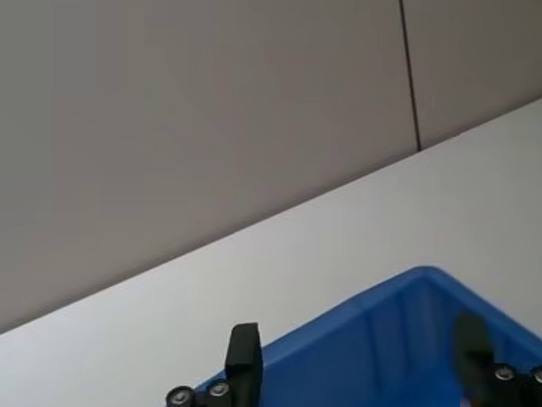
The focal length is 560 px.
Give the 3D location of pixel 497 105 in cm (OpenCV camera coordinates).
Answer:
(26.6, -11.5, 62.4)

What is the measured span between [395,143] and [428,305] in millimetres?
296

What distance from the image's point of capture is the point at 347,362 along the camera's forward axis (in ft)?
1.003

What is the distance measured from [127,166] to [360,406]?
275mm

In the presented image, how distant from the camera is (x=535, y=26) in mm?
601

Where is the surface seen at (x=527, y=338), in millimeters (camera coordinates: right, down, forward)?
(121, 64, 258)

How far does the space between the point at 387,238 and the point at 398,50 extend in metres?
0.199

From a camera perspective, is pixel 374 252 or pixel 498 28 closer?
pixel 374 252

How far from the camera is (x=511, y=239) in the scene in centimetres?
43.2

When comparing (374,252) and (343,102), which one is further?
(343,102)

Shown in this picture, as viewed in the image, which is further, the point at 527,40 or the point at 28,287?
the point at 527,40

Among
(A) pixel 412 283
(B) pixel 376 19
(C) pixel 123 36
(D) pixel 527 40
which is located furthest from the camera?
(D) pixel 527 40

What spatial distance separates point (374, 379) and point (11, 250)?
0.304m

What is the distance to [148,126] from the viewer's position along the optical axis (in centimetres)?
47.4

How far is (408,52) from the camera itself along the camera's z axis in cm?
55.0

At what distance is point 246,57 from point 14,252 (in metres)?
0.245

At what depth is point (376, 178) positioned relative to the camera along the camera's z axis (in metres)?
0.558

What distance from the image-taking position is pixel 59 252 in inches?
18.90

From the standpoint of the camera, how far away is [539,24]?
0.603 meters

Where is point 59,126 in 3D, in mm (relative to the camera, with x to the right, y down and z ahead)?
(-164, -61, 447)

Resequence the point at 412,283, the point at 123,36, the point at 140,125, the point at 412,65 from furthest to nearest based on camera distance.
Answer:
the point at 412,65 > the point at 140,125 > the point at 123,36 > the point at 412,283

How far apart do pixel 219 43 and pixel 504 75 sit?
0.344 m

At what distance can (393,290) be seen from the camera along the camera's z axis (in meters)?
0.308
